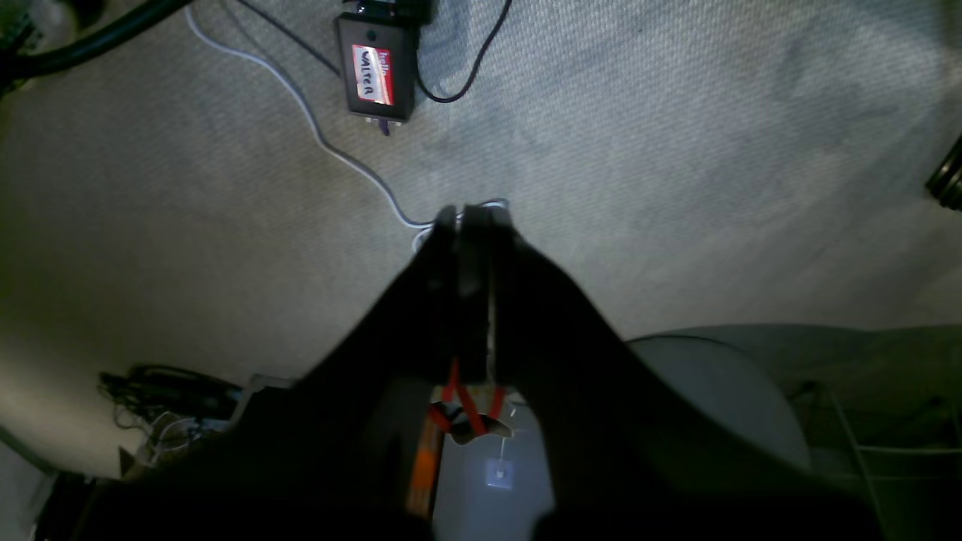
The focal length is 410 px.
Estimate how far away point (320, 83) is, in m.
0.663
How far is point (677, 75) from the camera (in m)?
0.608
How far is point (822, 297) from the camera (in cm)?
92.5
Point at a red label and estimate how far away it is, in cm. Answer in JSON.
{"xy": [376, 75], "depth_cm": 56.3}
